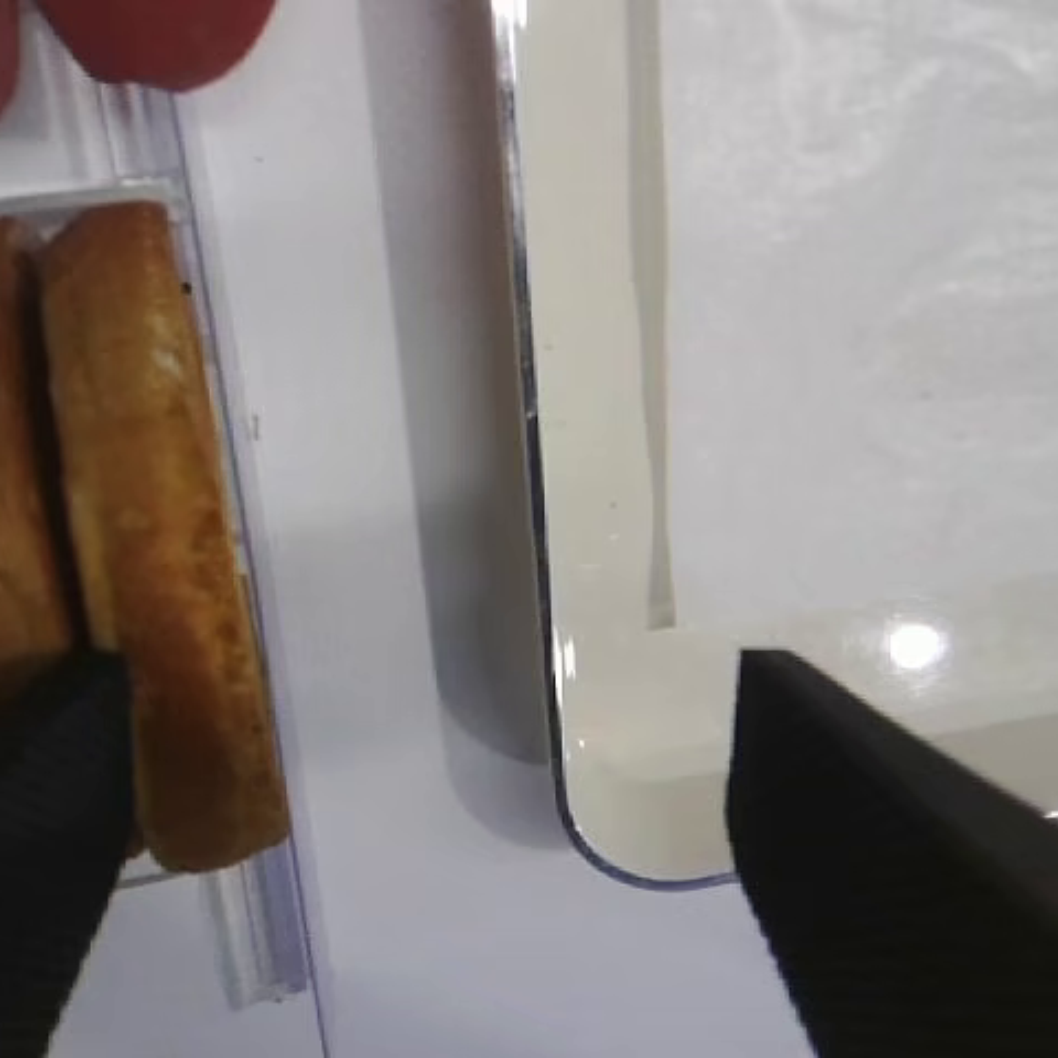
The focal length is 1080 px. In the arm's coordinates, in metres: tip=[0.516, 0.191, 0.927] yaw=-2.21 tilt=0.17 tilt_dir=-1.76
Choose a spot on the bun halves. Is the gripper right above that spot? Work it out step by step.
Bun halves: pixel (150, 552)
Where the gripper would land: (348, 459)
Error right in the picture ≈ -0.030 m
Error up in the picture ≈ 0.019 m (measured parallel to the ground, though from here the point appears below the landing spot)
Picture right, in the arm's axes = (cos(yaw), sin(yaw)) = (cos(-2.21), sin(-2.21)) = (-0.597, -0.803)
Picture up, in the arm's axes = (-sin(yaw), cos(yaw)) = (0.803, -0.597)
Move = error right × picture right + error up × picture up = -0.030 × (-0.597, -0.803) + 0.019 × (0.803, -0.597) = (0.033, 0.013) m
Goal = tip + move = (0.516, 0.191) + (0.033, 0.013) = (0.549, 0.204) m
Length of the move = √(0.033² + 0.013²) = 0.035 m
Lined up (within 0.02 m)? 0.035 ≥ 0.02, so no
